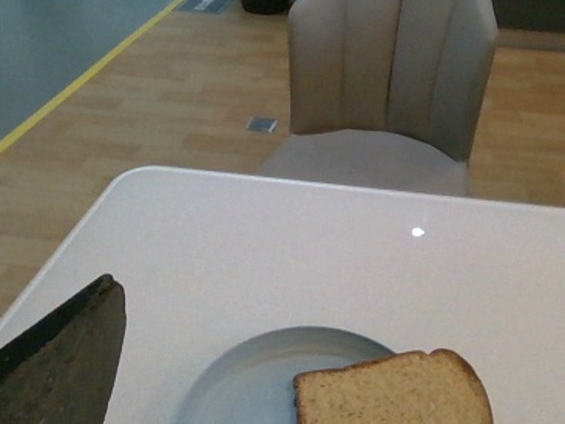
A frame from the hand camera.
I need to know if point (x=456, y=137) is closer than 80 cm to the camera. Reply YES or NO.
NO.
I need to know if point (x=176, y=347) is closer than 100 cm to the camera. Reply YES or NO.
YES.
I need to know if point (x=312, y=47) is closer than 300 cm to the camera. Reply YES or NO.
YES.
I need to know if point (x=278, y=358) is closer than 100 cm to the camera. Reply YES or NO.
YES.
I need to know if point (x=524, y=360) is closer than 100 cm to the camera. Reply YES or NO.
YES.
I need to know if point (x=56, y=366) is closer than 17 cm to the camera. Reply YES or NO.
YES.
